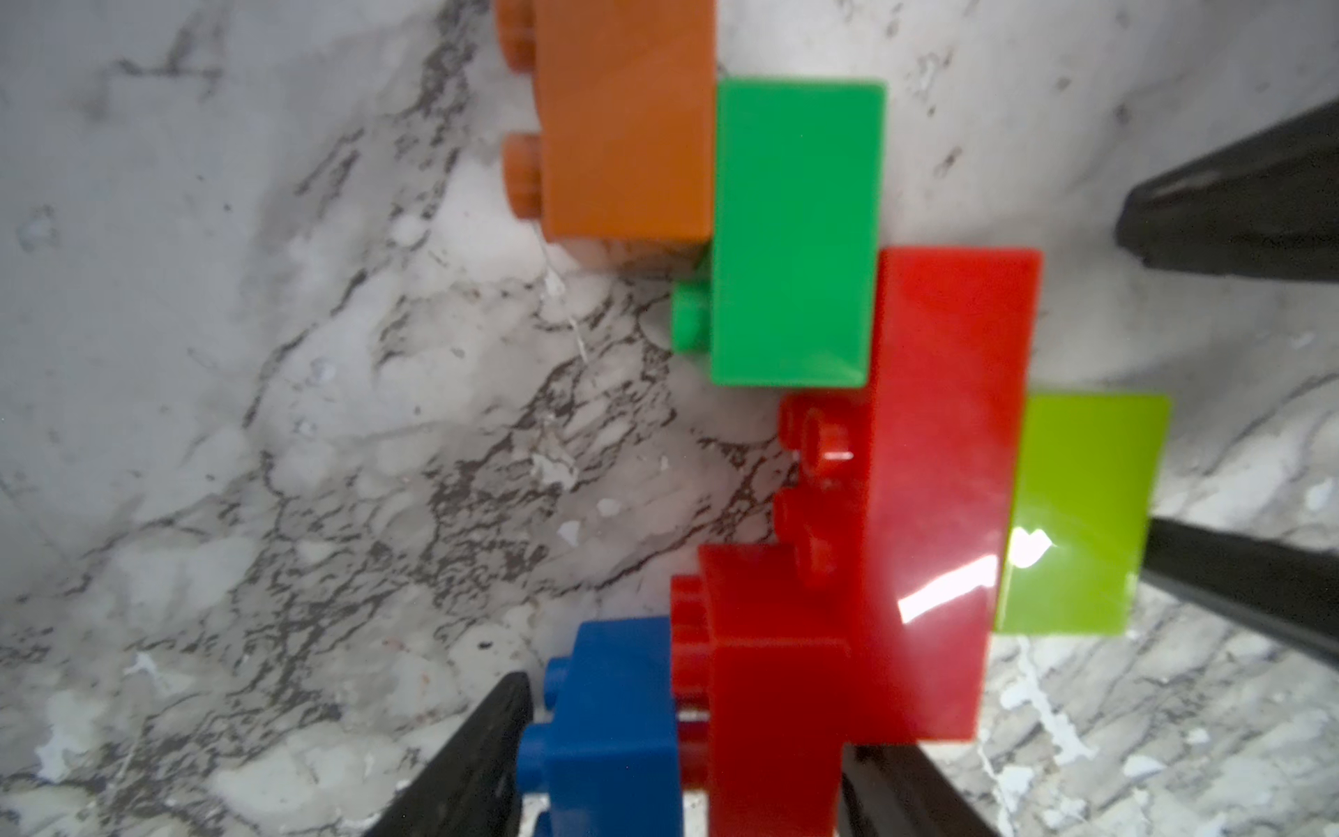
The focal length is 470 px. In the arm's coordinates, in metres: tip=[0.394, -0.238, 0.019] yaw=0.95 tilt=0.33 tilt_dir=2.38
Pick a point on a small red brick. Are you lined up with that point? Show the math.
Small red brick: pixel (767, 695)
Going straight down, the gripper lands at: (675, 692)
Offset right in the picture ≈ 0.011 m
Offset up in the picture ≈ 0.022 m
Picture right, in the arm's axes = (cos(yaw), sin(yaw)) = (cos(0.95), sin(0.95)) = (0.582, 0.813)
Picture up, in the arm's axes = (-sin(yaw), cos(yaw)) = (-0.813, 0.582)
Move = offset right · picture right + offset up · picture up = 0.011 · (0.582, 0.813) + 0.022 · (-0.813, 0.582) = (-0.011, 0.022) m
Goal = tip + move = (0.394, -0.238) + (-0.011, 0.022) = (0.383, -0.216) m
Distance to move = √((-0.011)² + 0.022²) = 0.025 m
Lined up (within 0.02 m)? 0.025 ≥ 0.02, so no
